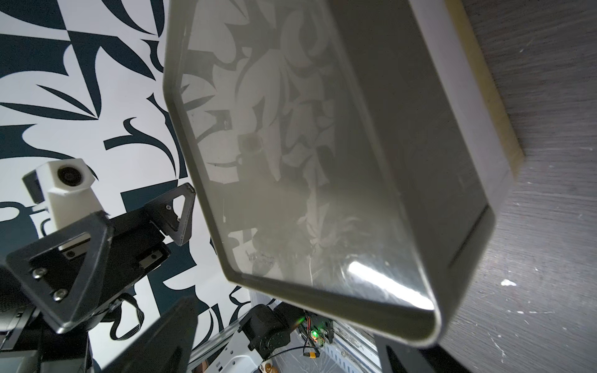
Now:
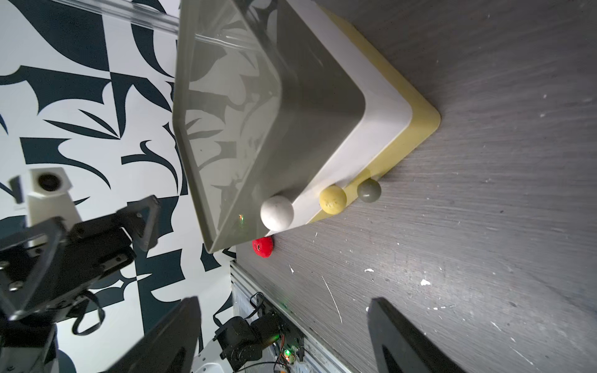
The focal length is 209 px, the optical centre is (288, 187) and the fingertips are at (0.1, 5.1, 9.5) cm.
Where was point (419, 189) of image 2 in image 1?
[518, 170]
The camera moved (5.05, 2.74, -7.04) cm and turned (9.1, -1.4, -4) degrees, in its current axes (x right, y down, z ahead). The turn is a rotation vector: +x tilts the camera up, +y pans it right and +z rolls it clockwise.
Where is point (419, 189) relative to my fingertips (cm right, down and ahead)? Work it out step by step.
Match in image 1: (518, 170)
Lens distortion: small
Corrected for the turn = (518, 170) rotated by (-9.1, 1.4, 4) degrees = (530, 220)
Disparity in x = 530 - 419 = 111 px
Pixels from centre = 530 - 288 = 242 px
Depth = (focal length * move right - pixels from centre * move ahead) / disparity = (209 * 5.05 - 242 * (-7.04)) / 111 = (1055.45 - (-1703.68)) / 111 = 2759.13 / 111 = 24.9 cm
Right of the camera = (x - centre x) * depth / focal length = (419 - 288) * 24.9 / 209 = 15.6 cm
Down from the camera = (y - centre y) * depth / focal length = (189 - 187) * 24.9 / 209 = 0.2 cm
From the fingertips = (right, down, depth) - fingertips = (15.6, 0.2, 24.9) - (0.1, 5.1, 9.5) = (15.5, -4.9, 15.4) cm
Is that point where the fingertips would close? no
